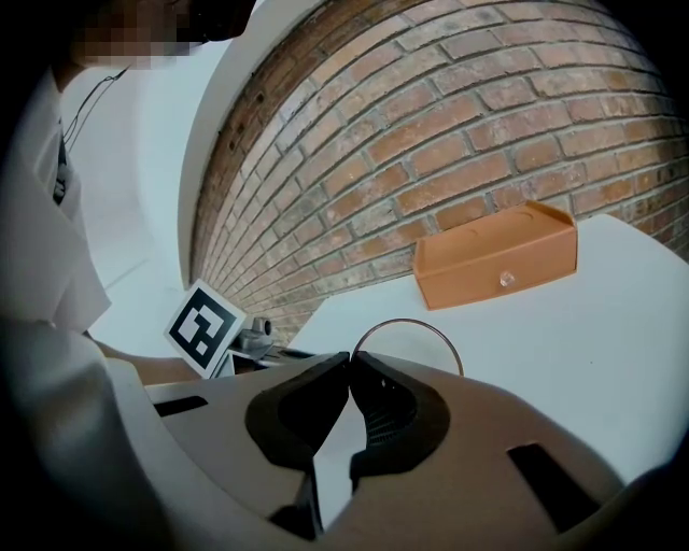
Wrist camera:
Is the gap between the camera and the spot at pixel (423, 385) smaller than 5.5 inches? Return a boolean.
=> True
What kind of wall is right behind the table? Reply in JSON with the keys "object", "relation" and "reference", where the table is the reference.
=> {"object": "brick wall", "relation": "behind", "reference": "table"}
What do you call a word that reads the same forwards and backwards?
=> A word that reads the same in both directions is called a palindrome.
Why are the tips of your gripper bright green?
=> They aren't green; they're black.
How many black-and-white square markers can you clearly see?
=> Just one.
Give an estimate of the distance between the orange box located at (496, 258) and the spot at pixel (468, 361). No need to be exact. Say it as you would aloud.
=> Five inches.
